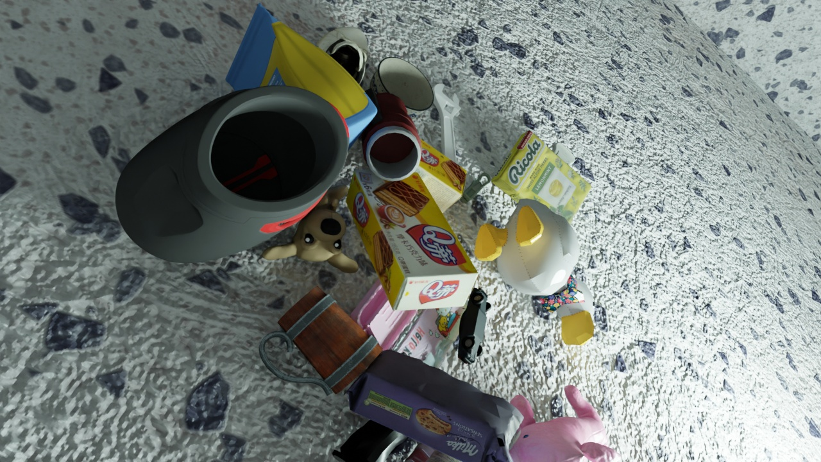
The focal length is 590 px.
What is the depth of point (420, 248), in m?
0.79
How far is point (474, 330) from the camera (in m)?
0.86
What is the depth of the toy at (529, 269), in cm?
99.6
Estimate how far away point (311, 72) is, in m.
0.76
